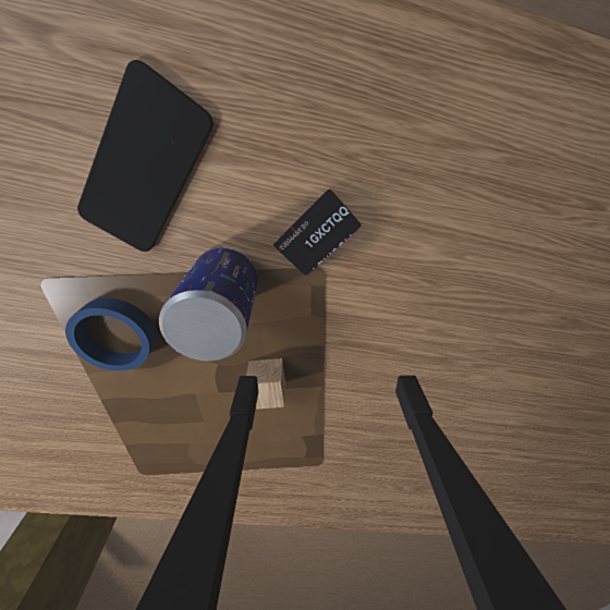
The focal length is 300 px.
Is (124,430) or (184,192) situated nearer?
(184,192)

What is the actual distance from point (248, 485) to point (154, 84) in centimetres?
62.3

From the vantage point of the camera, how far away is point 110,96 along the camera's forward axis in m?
0.26

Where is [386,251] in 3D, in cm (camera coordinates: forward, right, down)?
(34.4, 9.4, -6.2)

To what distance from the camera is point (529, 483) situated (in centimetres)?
61.1

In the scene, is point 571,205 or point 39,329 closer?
point 571,205

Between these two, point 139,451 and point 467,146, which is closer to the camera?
point 467,146

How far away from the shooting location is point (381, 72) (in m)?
0.26

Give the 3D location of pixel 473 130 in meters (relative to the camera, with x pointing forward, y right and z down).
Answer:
(0.286, 0.161, -0.168)

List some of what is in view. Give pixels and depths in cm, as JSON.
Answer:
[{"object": "phone", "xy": [143, 157], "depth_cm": 27.8}, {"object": "card", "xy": [317, 232], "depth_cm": 32.7}, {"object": "can", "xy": [211, 306], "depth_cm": 24.3}, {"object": "cube", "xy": [269, 382], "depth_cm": 37.6}]

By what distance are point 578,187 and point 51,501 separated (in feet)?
3.16

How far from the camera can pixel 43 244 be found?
32.4cm

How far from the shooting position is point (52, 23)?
23.6 cm

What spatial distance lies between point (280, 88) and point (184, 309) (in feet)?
0.69

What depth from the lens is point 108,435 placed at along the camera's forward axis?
0.48 meters

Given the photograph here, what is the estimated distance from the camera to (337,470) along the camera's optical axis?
0.56 metres

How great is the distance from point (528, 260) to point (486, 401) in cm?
24.3

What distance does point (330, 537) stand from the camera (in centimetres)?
231.7
